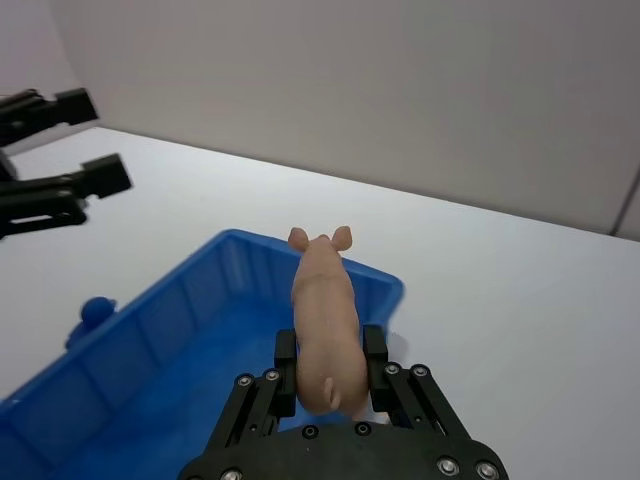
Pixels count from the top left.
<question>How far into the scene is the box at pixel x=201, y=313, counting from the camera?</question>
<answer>35.0 centimeters, roughly.</answer>
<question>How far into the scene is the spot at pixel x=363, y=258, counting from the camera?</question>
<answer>43.5 centimeters, roughly.</answer>
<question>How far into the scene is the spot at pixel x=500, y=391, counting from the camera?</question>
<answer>29.7 centimeters, roughly.</answer>
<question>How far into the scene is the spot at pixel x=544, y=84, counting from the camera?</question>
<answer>39.9 centimeters, roughly.</answer>
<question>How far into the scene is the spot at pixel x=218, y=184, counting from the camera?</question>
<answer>57.9 centimeters, roughly.</answer>
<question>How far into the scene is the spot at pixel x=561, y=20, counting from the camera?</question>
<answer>36.5 centimeters, roughly.</answer>
